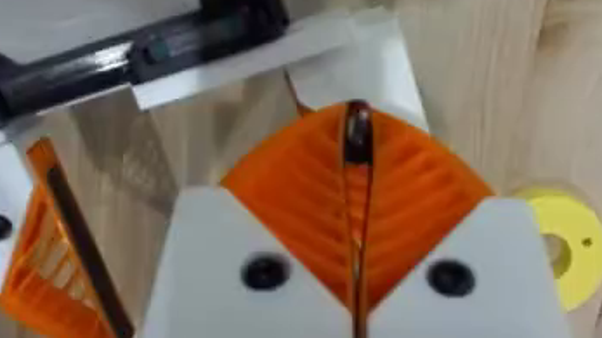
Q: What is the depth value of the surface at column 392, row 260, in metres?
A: 0.149
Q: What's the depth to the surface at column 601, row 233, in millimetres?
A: 414
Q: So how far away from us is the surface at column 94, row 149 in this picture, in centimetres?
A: 40.1
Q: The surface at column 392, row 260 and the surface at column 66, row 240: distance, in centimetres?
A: 13.8
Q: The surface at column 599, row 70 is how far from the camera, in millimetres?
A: 395
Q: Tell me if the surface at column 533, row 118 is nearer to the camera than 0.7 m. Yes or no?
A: yes
